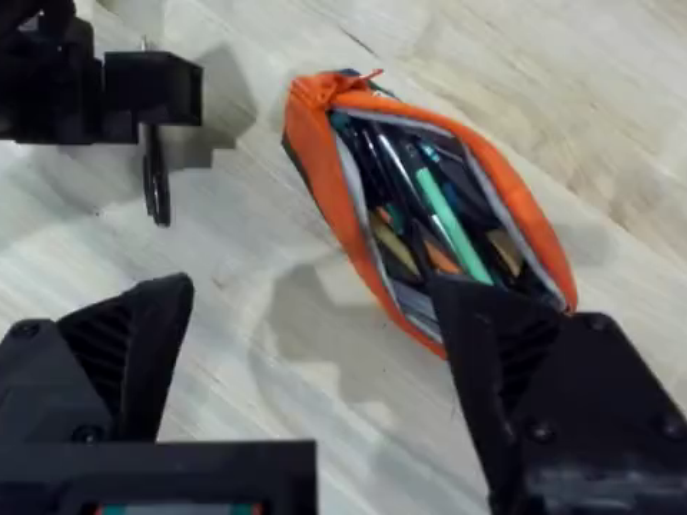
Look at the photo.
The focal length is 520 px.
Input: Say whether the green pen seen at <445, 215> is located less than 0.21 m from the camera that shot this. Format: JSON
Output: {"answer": false}
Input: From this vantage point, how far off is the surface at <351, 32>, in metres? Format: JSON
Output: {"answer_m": 0.385}
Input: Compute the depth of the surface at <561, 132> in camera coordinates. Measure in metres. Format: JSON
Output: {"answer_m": 0.382}
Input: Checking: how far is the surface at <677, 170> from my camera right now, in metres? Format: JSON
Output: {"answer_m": 0.379}
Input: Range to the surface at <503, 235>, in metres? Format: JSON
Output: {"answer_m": 0.358}
